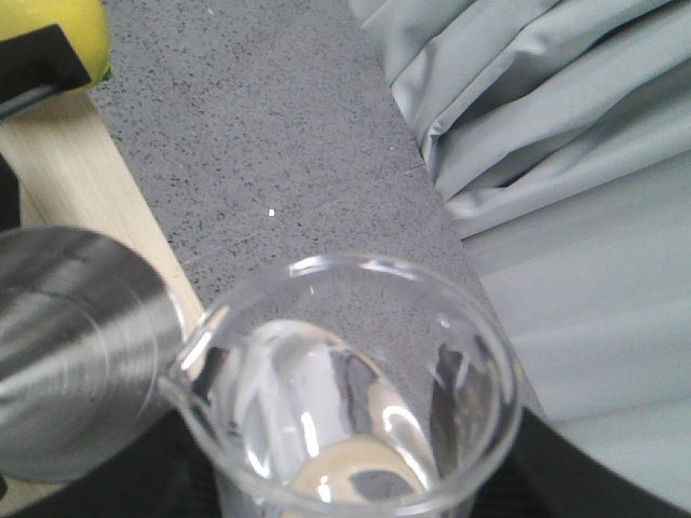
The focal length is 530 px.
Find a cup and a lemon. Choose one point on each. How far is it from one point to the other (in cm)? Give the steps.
Cup: pixel (343, 385), depth ≈ 9.2 cm
Lemon: pixel (80, 18), depth ≈ 19.8 cm
Offset in the image plane ≈ 14.7 cm
Depth offset = 19.8 − 9.2 = 10.6 cm
Straight-line distance = √(offset in the image plane² + depth offset²) = √(14.7² + 10.6²) = 18.1 cm
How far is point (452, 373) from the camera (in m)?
0.104
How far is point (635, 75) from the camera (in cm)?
39.6
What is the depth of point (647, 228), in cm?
47.2
